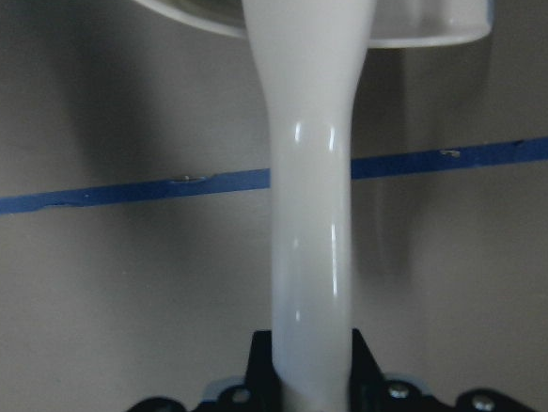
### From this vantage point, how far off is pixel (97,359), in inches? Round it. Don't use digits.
Ten inches

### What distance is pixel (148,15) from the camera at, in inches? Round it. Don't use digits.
Eight inches

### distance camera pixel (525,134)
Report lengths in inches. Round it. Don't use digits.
Seven inches

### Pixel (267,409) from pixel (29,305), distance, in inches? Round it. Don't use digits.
Eight inches

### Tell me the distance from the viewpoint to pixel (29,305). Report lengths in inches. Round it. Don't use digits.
Ten inches

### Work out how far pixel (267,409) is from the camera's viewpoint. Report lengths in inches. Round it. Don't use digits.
Five inches

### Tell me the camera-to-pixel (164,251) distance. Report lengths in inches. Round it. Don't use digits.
Nine inches

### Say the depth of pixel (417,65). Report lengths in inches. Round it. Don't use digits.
Seven inches

